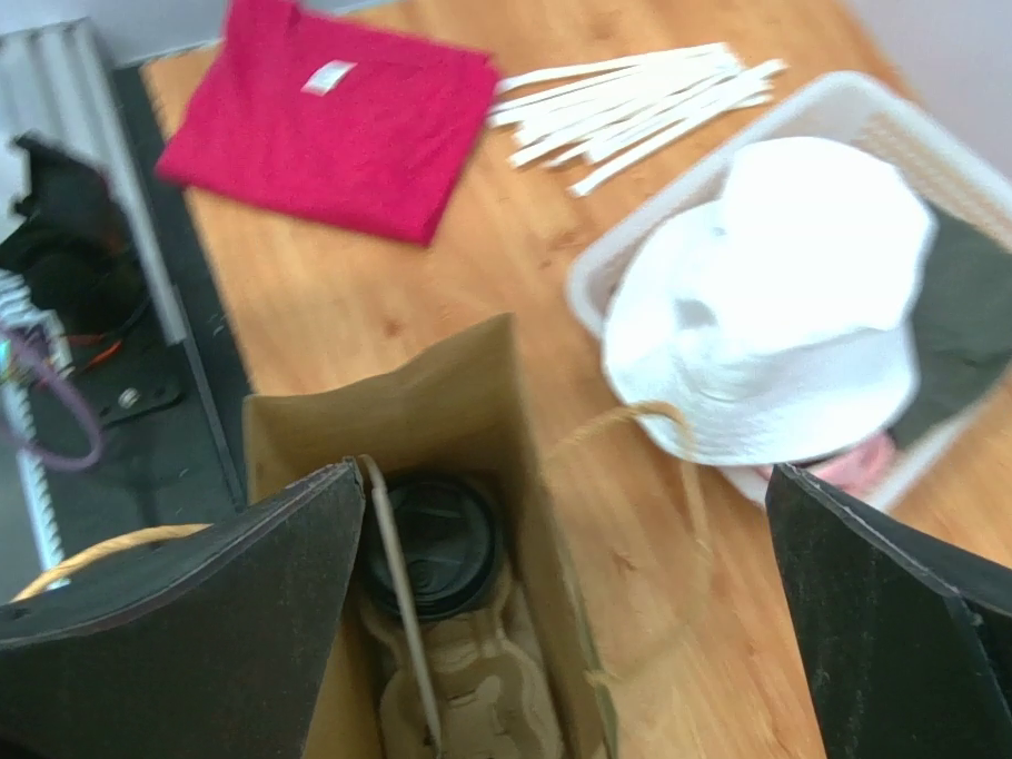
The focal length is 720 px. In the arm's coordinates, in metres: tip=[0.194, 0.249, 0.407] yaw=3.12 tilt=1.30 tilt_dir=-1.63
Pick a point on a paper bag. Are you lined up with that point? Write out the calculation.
Paper bag: pixel (416, 393)
Where the gripper would land if lowered straight down: (502, 641)
Gap right in the image ≈ -0.050 m
Gap up in the image ≈ 0.095 m
Image right, in the arm's axes = (cos(yaw), sin(yaw)) = (cos(3.12), sin(3.12)) = (-1.000, 0.022)
Image up, in the arm's axes = (-sin(yaw), cos(yaw)) = (-0.022, -1.000)
Move = gap right * image right + gap up * image up = -0.050 * (-1.000, 0.022) + 0.095 * (-0.022, -1.000) = (0.048, -0.096) m
Target = tip + move = (0.194, 0.249) + (0.048, -0.096) = (0.242, 0.153) m
Length of the move = sqrt(0.048^2 + (-0.096)^2) = 0.107 m
Lined up (within 0.02 m)? 0.107 >= 0.02, so no
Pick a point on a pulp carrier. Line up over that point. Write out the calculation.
Pulp carrier: pixel (475, 709)
Where the gripper would land if lowered straight down: (502, 641)
Gap right in the image ≈ -0.015 m
Gap up in the image ≈ -0.041 m
Image right, in the arm's axes = (cos(yaw), sin(yaw)) = (cos(3.12), sin(3.12)) = (-1.000, 0.022)
Image up, in the arm's axes = (-sin(yaw), cos(yaw)) = (-0.022, -1.000)
Move = gap right * image right + gap up * image up = -0.015 * (-1.000, 0.022) + (-0.041) * (-0.022, -1.000) = (0.016, 0.041) m
Target = tip + move = (0.194, 0.249) + (0.016, 0.041) = (0.210, 0.290) m
Length of the move = sqrt(0.016^2 + 0.041^2) = 0.044 m
Lined up to begin with (within 0.02 m)? 0.044 >= 0.02, so no
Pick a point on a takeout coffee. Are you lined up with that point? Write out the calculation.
Takeout coffee: pixel (434, 539)
Where the gripper would land if lowered straight down: (502, 641)
Gap right in the image ≈ -0.045 m
Gap up in the image ≈ 0.053 m
Image right, in the arm's axes = (cos(yaw), sin(yaw)) = (cos(3.12), sin(3.12)) = (-1.000, 0.022)
Image up, in the arm's axes = (-sin(yaw), cos(yaw)) = (-0.022, -1.000)
Move = gap right * image right + gap up * image up = -0.045 * (-1.000, 0.022) + 0.053 * (-0.022, -1.000) = (0.044, -0.054) m
Target = tip + move = (0.194, 0.249) + (0.044, -0.054) = (0.238, 0.195) m
Length of the move = sqrt(0.044^2 + (-0.054)^2) = 0.070 m
Lined up (within 0.02 m)? 0.070 >= 0.02, so no
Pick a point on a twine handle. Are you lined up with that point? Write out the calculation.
Twine handle: pixel (691, 483)
Where the gripper would land if lowered straight down: (502, 641)
Gap right in the image ≈ 0.144 m
Gap up in the image ≈ 0.121 m
Image right, in the arm's axes = (cos(yaw), sin(yaw)) = (cos(3.12), sin(3.12)) = (-1.000, 0.022)
Image up, in the arm's axes = (-sin(yaw), cos(yaw)) = (-0.022, -1.000)
Move = gap right * image right + gap up * image up = 0.144 * (-1.000, 0.022) + 0.121 * (-0.022, -1.000) = (-0.147, -0.118) m
Target = tip + move = (0.194, 0.249) + (-0.147, -0.118) = (0.047, 0.131) m
Length of the move = sqrt((-0.147)^2 + (-0.118)^2) = 0.189 m
Lined up (within 0.02 m)? 0.189 >= 0.02, so no
